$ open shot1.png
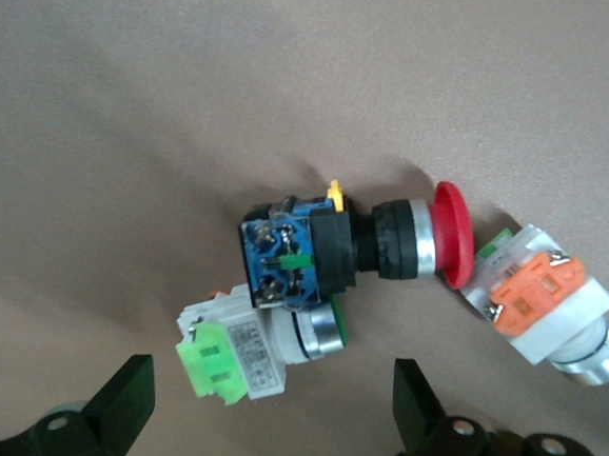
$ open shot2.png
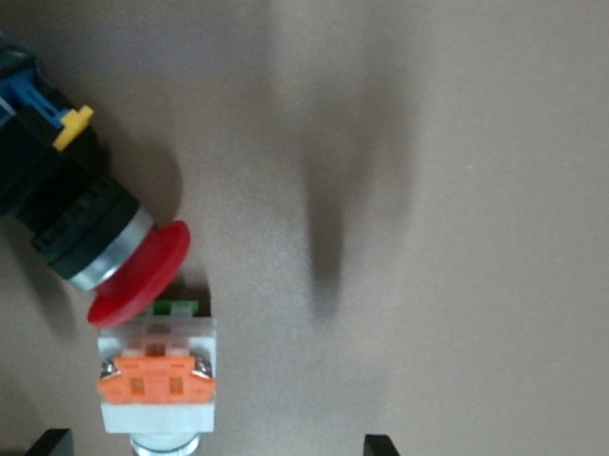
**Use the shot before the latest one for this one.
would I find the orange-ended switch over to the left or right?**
right

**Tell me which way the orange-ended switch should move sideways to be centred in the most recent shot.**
right

